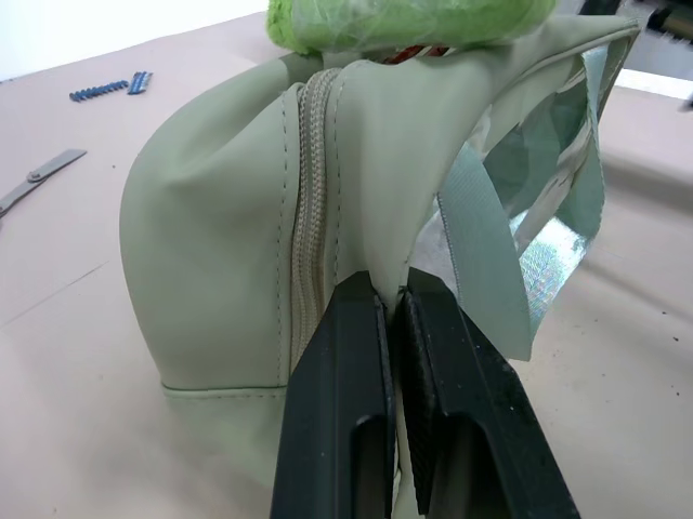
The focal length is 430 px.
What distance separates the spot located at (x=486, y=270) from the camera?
12.2 cm
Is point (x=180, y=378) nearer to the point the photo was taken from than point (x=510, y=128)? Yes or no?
yes
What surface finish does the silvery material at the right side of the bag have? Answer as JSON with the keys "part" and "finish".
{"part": "silvery material at the right side of the bag", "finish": "shiny and reflective"}
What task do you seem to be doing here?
I seem to be gripping a soft pale green zippered bag to handle it on the table.
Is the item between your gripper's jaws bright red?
No, it is a pale green.
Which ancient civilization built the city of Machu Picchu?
The Inca civilization built Machu Picchu.
